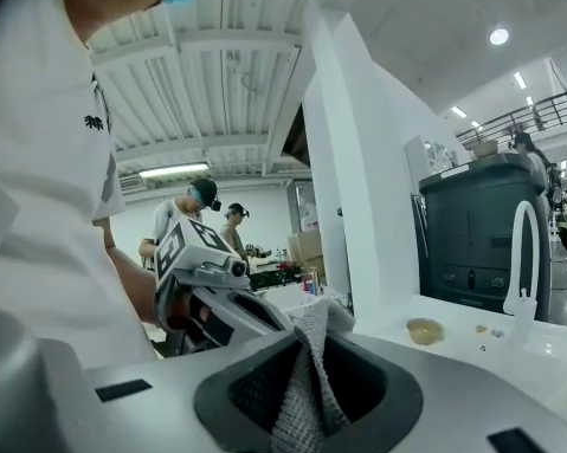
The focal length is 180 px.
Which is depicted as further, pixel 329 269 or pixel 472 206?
pixel 329 269

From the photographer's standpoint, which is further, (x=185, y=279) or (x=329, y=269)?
(x=329, y=269)

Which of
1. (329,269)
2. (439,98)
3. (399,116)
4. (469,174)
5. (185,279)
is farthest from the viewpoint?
(439,98)

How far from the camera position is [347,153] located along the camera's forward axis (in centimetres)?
72.1

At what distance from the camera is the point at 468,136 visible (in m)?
2.688

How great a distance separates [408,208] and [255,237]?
3.103 metres

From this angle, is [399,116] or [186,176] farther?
[186,176]

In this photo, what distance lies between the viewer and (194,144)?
2.677m

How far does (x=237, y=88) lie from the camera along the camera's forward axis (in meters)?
1.862

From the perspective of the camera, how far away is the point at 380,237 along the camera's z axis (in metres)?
0.604

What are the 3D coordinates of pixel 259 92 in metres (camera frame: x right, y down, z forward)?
(-0.333, -1.629, 1.976)

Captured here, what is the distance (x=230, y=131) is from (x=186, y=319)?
3.124 m

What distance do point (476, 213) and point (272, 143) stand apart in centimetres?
280.9

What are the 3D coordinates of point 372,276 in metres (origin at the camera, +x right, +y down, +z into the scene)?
(0.341, 0.191, 0.619)

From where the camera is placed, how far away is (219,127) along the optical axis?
2.564m

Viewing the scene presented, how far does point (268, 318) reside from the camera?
0.502 feet

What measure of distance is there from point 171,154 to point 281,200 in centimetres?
214.6

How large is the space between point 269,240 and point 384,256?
119.09 inches

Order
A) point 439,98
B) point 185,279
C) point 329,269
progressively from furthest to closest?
1. point 439,98
2. point 329,269
3. point 185,279

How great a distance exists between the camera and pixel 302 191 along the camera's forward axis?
2589mm

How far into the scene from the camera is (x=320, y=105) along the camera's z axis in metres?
1.595

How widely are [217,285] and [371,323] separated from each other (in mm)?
615

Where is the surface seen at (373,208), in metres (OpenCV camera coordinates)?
(0.330, -0.071, 0.611)
